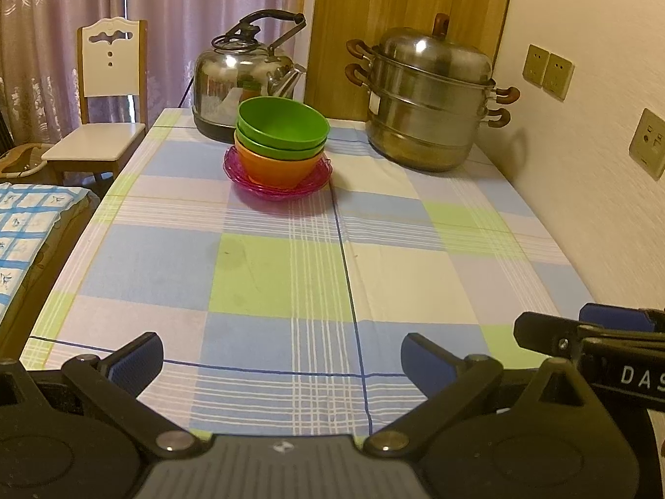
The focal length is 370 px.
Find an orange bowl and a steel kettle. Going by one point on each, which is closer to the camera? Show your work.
Orange bowl: at (279, 174), depth ≈ 54.8 cm
Steel kettle: at (241, 68), depth ≈ 65.9 cm
Compare the depths: 54.8 < 65.9
Closer: orange bowl
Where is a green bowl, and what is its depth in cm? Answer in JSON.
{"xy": [279, 123], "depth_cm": 61.4}
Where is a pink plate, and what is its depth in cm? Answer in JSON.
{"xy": [317, 178], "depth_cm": 59.3}
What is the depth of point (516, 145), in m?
0.73
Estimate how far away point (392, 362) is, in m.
0.38
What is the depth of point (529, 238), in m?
0.58
